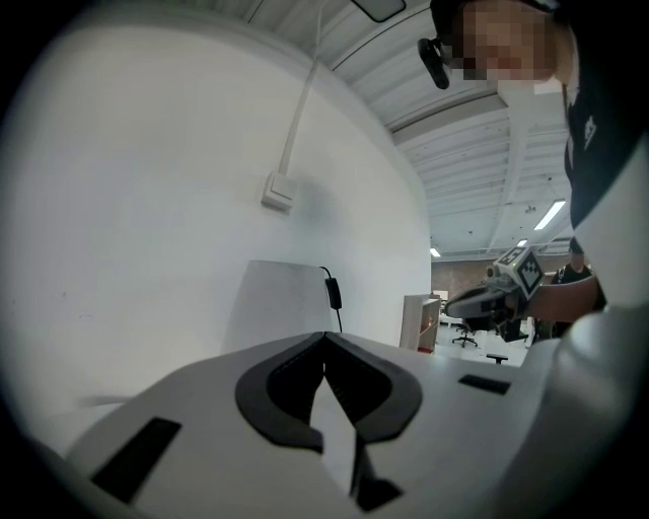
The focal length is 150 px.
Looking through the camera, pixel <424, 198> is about 1.9 meters away.
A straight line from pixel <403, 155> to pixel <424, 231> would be 0.9 meters long.
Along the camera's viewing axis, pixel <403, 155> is 1.4 meters out.
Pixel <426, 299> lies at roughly 1.2 meters from the camera.
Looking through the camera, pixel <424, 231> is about 1.6 meters away.
